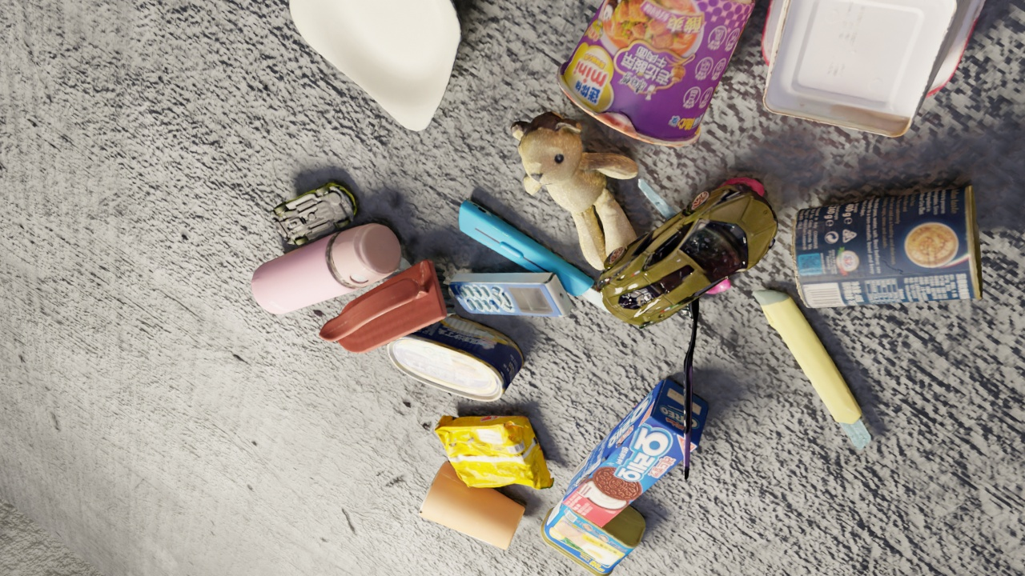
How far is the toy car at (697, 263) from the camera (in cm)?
58.1
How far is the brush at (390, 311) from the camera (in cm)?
76.0
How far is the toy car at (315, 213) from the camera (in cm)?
78.8
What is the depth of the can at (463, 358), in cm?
80.9
